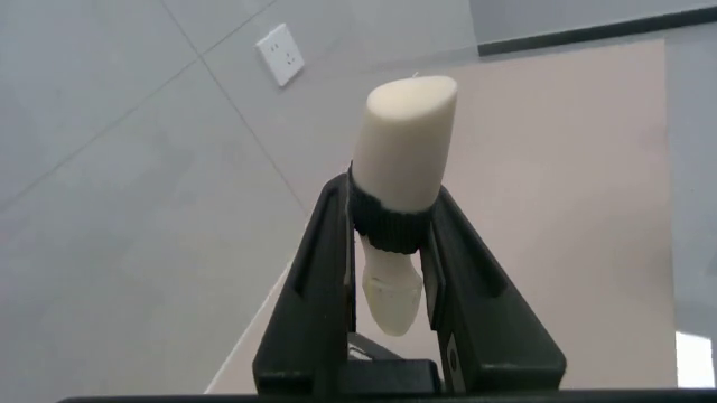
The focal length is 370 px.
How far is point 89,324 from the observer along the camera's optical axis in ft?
1.487

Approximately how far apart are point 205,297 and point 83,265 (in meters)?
0.188

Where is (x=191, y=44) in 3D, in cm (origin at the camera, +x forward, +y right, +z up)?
(52.8, -24.0, 23.7)

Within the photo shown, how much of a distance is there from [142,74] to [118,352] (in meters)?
0.370

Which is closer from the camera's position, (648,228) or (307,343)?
(307,343)

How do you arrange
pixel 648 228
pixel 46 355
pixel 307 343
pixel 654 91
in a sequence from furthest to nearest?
pixel 654 91, pixel 648 228, pixel 46 355, pixel 307 343

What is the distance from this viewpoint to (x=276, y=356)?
61 millimetres

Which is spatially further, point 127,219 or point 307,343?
point 127,219

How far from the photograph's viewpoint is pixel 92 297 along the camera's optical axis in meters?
0.454

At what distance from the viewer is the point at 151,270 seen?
513 millimetres

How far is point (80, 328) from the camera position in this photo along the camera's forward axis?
446 millimetres

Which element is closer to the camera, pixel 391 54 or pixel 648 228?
pixel 648 228

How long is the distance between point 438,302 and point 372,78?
3.064 ft

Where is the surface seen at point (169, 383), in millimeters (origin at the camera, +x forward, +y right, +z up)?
(551, -283, -267)

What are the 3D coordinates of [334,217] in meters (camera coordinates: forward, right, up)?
(0.094, -0.006, -0.003)

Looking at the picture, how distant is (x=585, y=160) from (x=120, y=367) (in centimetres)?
81.5

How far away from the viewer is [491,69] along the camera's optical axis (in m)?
1.012

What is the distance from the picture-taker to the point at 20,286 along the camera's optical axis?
0.395 meters

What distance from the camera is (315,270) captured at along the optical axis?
0.255 feet

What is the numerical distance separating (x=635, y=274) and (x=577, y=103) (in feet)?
1.451

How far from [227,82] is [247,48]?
0.240 feet

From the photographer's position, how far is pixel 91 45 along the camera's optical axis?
42.6 centimetres

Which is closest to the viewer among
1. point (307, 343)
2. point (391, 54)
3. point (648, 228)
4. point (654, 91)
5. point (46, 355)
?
point (307, 343)
